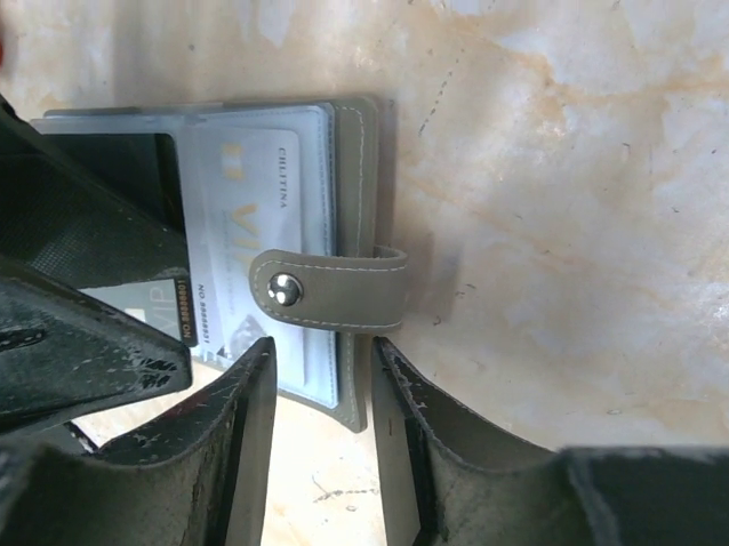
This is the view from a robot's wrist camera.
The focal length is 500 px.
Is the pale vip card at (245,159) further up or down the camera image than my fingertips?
Up
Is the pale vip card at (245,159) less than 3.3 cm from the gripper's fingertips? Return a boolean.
False
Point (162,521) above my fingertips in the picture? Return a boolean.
False
